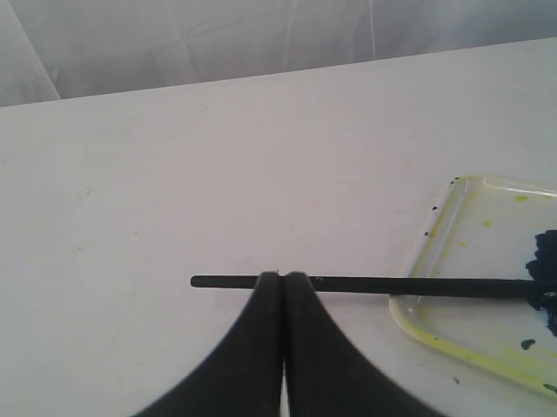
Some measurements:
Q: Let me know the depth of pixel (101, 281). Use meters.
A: 0.36
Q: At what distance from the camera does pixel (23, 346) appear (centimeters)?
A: 31
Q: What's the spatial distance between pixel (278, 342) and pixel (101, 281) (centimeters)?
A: 31
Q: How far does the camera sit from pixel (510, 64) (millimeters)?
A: 617
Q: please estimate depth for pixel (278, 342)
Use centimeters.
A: 9
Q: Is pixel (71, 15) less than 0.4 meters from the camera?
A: no
